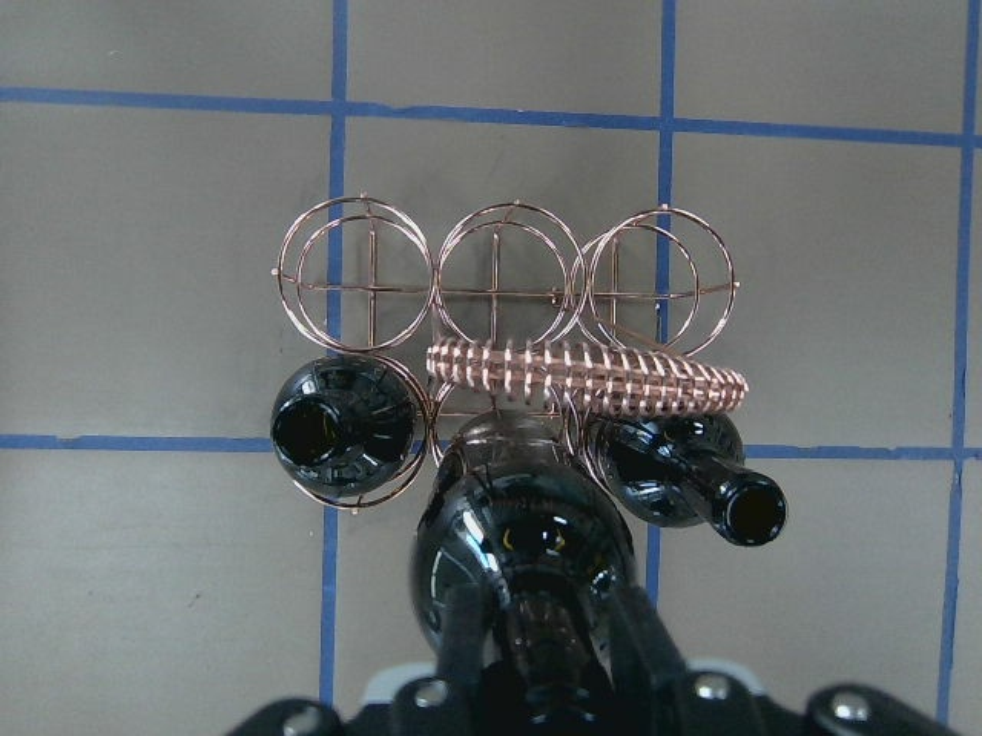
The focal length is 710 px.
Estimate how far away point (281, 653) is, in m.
0.508
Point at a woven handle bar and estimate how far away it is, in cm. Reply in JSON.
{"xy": [583, 382], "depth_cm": 19.4}
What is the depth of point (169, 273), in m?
0.491
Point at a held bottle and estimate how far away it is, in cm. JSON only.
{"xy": [522, 529], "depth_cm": 19.5}
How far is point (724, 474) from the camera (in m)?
0.278
